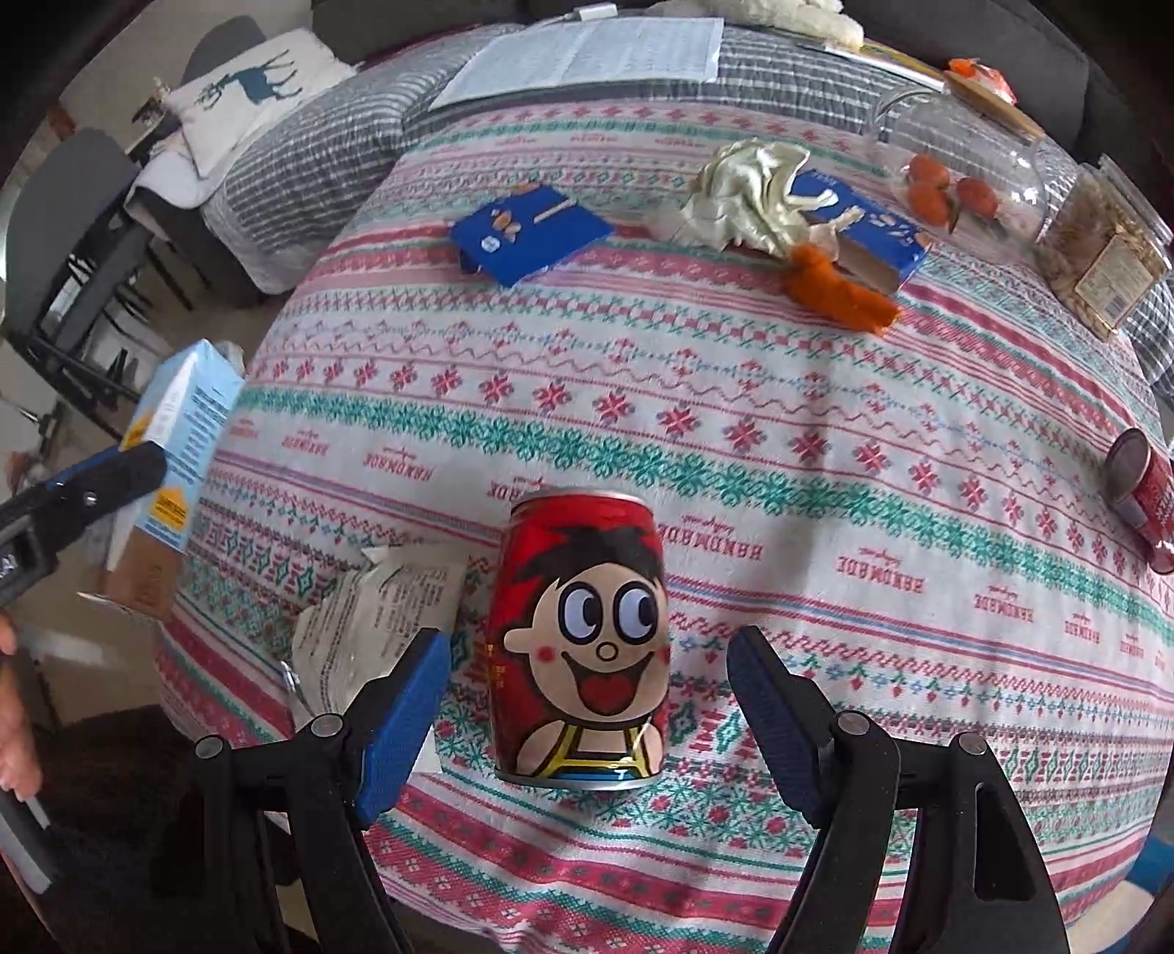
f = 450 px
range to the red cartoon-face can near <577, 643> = 0.12 m
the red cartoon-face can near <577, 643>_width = 0.05 m
